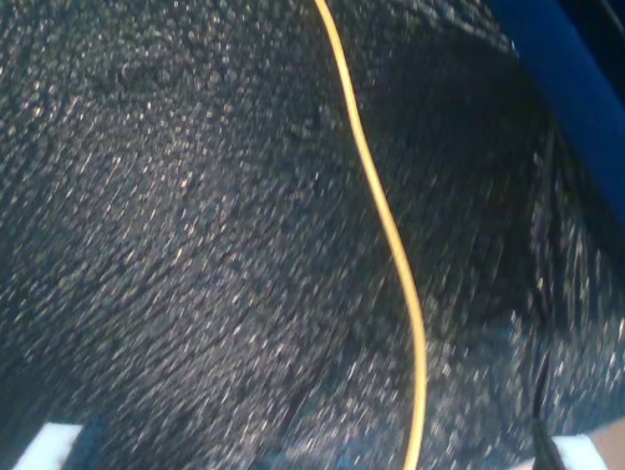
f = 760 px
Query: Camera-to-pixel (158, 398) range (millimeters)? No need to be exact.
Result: 426 millimeters from the camera.
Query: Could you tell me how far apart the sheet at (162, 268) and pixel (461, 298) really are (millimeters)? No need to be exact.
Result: Around 180 millimeters, point to point.
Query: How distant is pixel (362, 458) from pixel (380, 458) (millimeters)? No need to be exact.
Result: I'd say 10 millimeters.
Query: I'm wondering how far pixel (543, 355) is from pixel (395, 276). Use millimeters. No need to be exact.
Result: approx 96 millimeters
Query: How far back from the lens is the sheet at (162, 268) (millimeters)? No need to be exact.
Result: It's 461 millimeters away.
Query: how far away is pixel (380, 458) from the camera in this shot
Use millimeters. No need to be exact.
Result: Its depth is about 411 millimeters.
